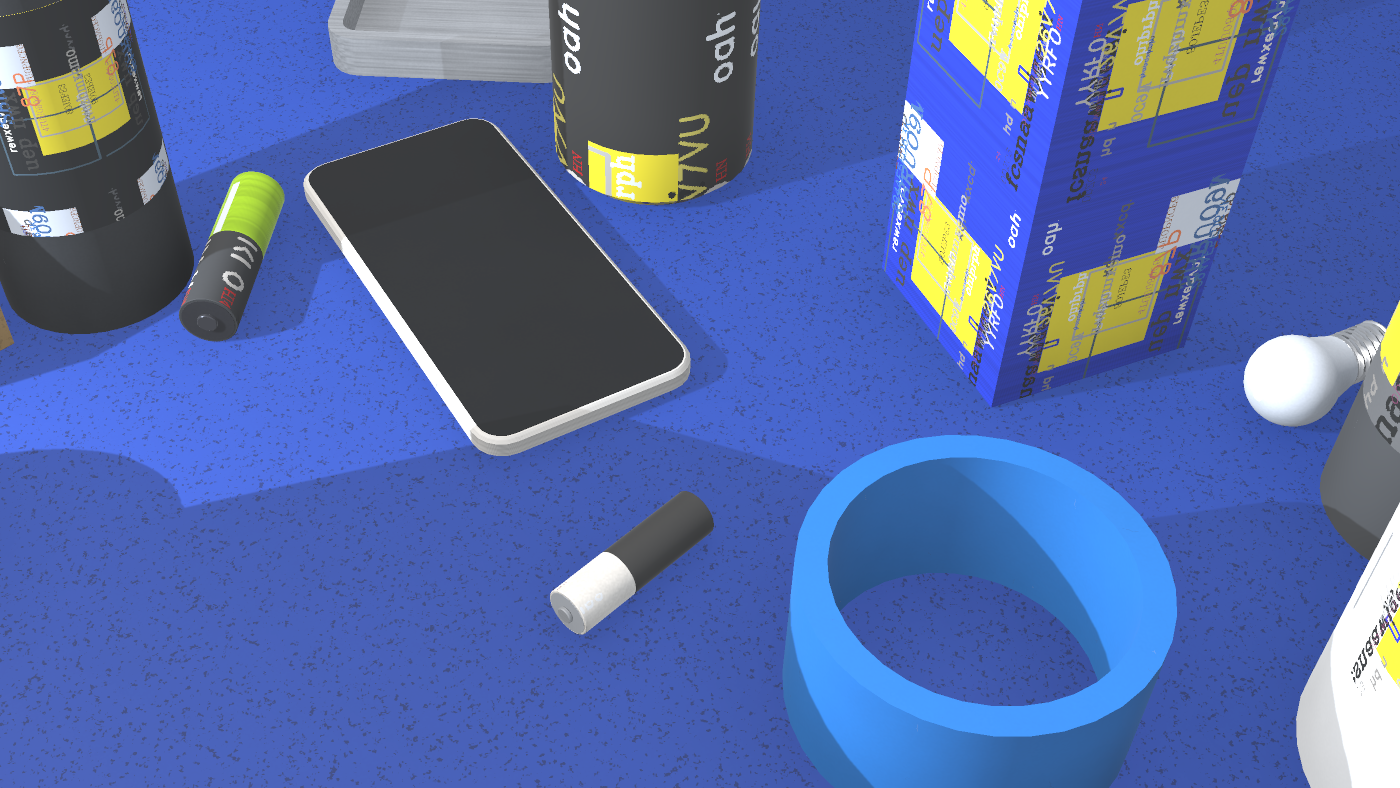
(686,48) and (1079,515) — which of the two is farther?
(686,48)

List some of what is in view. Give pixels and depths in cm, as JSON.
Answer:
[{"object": "battery", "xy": [232, 257], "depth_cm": 50.4}]

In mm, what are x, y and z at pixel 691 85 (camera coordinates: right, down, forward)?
(-3, -101, 516)

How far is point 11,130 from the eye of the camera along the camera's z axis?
447 millimetres

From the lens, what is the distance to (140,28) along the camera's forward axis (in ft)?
2.055

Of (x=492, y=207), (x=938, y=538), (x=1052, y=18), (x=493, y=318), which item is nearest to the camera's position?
(x=1052, y=18)

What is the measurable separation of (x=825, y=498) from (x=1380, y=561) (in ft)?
0.427

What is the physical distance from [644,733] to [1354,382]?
0.247 meters

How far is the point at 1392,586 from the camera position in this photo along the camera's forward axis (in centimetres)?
35.5

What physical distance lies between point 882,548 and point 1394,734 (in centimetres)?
13.3

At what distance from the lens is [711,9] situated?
500mm

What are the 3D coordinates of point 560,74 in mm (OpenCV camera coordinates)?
(-47, -108, 533)

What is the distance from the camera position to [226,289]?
495mm

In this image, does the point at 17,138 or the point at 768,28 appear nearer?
the point at 17,138

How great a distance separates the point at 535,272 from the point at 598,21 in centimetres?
8.3

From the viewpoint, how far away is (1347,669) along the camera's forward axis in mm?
378

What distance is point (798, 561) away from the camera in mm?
384

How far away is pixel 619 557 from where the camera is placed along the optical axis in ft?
1.400
